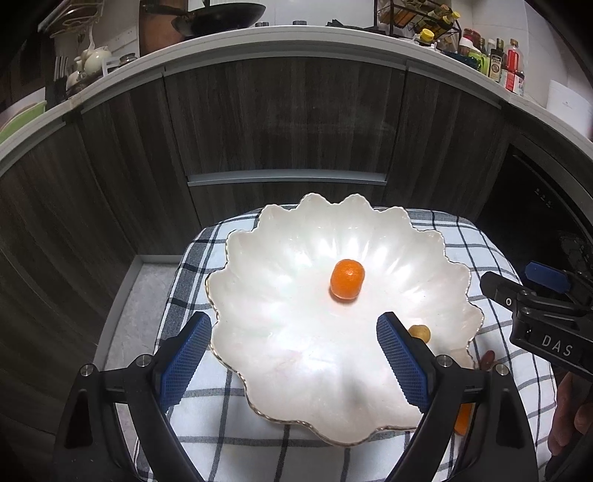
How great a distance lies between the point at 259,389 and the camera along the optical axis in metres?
0.153

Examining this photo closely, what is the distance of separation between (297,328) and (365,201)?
18.7 cm

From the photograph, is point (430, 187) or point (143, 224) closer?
point (430, 187)

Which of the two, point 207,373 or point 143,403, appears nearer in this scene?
point 143,403

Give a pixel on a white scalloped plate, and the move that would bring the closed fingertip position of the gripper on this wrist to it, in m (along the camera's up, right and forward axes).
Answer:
(282,356), offset (-0.068, -0.012, 0.079)

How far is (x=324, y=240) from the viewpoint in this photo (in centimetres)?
30.3

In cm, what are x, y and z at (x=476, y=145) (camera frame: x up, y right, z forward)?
(32.5, 55.1, 46.5)

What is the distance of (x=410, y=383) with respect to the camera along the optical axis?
0.225 feet

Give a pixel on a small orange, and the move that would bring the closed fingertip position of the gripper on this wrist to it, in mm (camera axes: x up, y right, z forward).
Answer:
(347, 279), offset (7, 57, 105)

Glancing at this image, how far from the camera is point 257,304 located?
0.789ft

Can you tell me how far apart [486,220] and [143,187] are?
115.2cm

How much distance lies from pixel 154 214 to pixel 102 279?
324 millimetres

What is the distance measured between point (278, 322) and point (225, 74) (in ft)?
1.717

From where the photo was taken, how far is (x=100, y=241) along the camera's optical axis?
0.608m

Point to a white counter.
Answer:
(278, 41)

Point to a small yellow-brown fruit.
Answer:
[421,332]

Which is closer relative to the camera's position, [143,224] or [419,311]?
[419,311]

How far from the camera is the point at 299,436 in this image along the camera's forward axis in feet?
0.526

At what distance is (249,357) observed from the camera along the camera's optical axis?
0.183m

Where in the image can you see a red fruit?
(487, 359)

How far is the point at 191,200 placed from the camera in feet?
2.134

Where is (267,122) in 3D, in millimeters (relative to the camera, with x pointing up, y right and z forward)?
(316, -65, 486)
